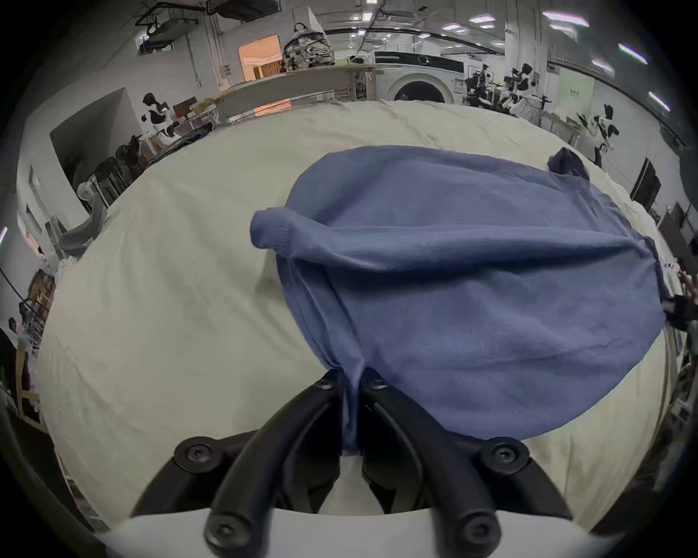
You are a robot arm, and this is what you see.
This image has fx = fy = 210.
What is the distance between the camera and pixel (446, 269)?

15.7 centimetres

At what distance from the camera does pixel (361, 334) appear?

14.5 centimetres

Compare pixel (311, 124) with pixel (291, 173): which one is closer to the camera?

pixel (291, 173)

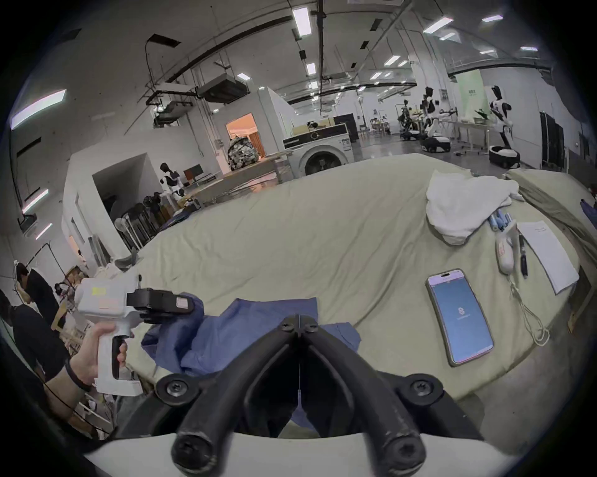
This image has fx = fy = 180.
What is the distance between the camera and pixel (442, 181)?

47.2 centimetres

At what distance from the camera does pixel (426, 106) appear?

251.5 centimetres

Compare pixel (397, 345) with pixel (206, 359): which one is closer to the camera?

pixel (397, 345)

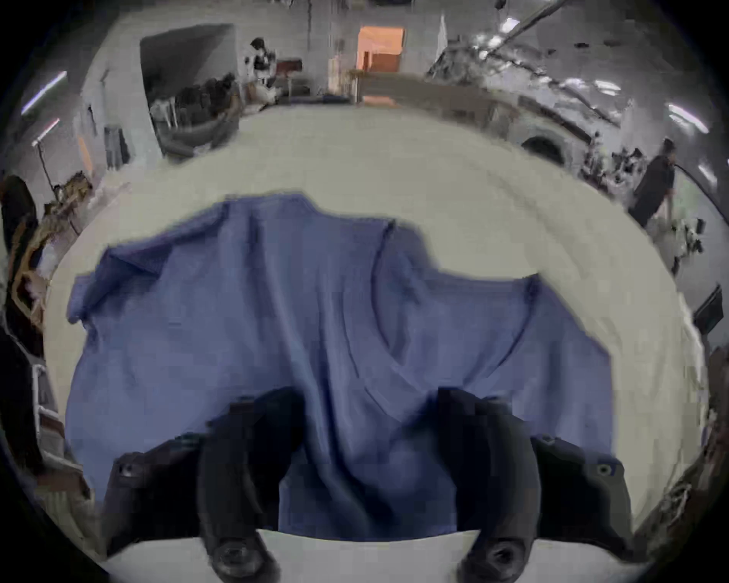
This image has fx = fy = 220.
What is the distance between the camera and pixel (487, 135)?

50.4 centimetres

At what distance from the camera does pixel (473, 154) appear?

33.3 centimetres

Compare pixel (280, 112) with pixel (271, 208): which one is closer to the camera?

pixel (271, 208)

